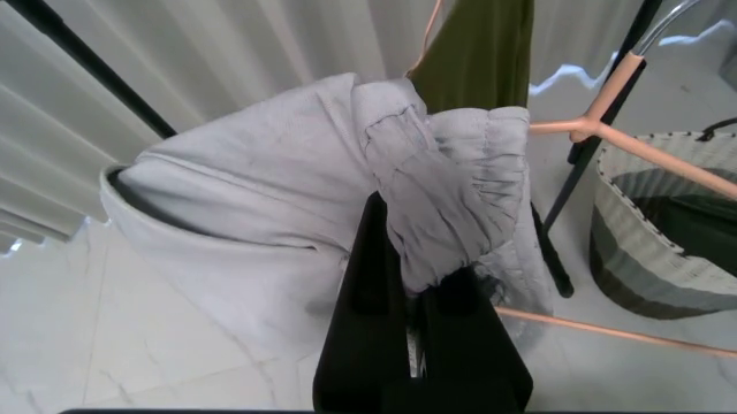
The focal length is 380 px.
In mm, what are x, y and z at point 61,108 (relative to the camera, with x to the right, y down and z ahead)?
(-948, -314, 1147)

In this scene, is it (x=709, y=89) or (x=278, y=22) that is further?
(x=709, y=89)

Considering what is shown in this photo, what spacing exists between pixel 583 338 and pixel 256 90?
4.263 feet

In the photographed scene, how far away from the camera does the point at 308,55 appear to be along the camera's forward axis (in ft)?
3.85

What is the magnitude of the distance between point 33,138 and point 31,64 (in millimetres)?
304

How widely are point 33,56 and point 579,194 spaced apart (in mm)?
1709

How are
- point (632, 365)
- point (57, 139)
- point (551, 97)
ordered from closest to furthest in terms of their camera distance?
point (632, 365) → point (57, 139) → point (551, 97)

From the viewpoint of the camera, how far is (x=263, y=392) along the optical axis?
3.947 feet

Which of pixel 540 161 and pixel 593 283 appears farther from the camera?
pixel 540 161

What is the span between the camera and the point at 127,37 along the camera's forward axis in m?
1.00

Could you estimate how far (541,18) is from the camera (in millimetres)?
1200

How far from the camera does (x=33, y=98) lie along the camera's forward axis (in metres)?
1.10

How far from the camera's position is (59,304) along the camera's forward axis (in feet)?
4.97

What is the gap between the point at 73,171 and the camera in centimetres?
137.4

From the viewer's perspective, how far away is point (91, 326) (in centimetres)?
144.5

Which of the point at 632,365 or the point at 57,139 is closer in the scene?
the point at 632,365

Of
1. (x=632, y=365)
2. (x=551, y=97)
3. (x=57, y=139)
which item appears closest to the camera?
(x=632, y=365)

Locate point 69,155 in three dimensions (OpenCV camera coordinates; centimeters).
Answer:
(-105.6, -19.1, 131.4)

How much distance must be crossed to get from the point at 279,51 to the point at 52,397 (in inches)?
57.79

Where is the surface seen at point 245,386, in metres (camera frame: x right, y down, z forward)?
(-0.394, 0.592, 1.223)

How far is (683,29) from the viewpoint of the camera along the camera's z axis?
1.41 meters

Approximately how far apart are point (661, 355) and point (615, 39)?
108.1cm

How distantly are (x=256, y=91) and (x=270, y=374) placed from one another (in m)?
0.96
